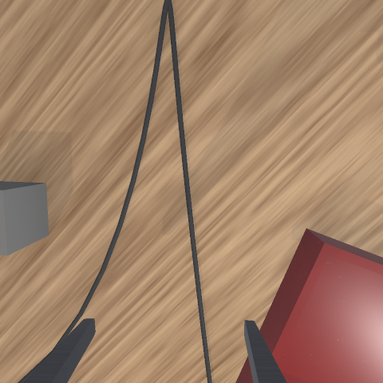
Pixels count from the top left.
1. Sideways move to line up with the tray at (359,319), please. (in cm)
11.6 cm right.
2. How deep is the tray at (359,319) relative to the fingertips, in the gripper's pointing direction? (in cm)
3.7 cm.
